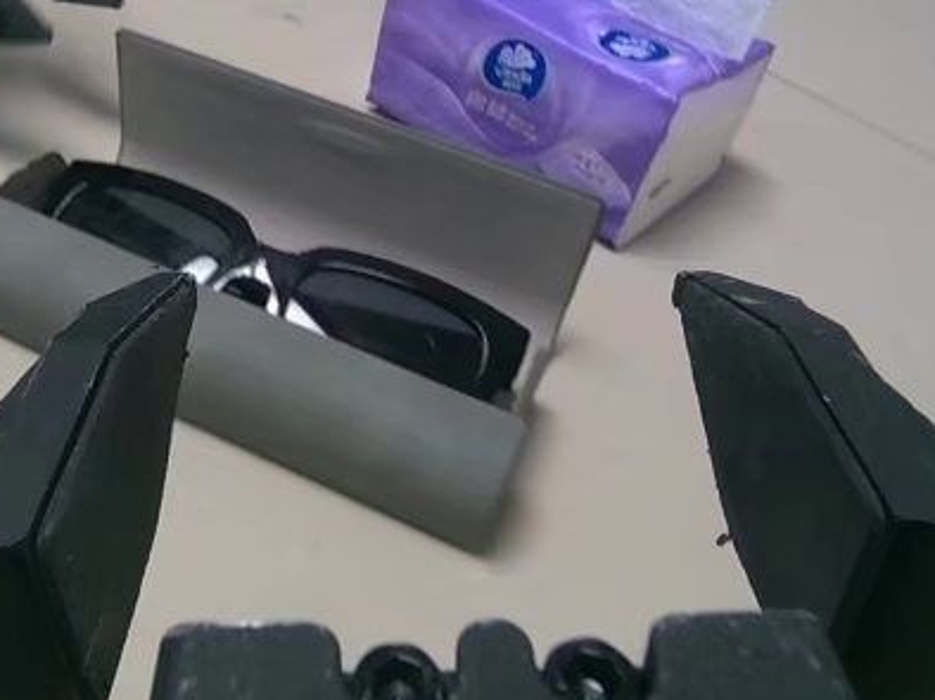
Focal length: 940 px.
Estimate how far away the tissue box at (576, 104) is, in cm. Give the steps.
True span ≈ 13.9 cm
Endpoints: (381, 38), (723, 154)
Span in pixels = √((723 − 381)² + (154 − 38)²) = 361 px
Depth = focal length × true span ÷ span in pixels = 940 × 13.9 ÷ 361 = 36.2 cm
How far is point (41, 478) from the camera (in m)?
0.08
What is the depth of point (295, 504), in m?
0.21
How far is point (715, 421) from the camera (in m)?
0.11
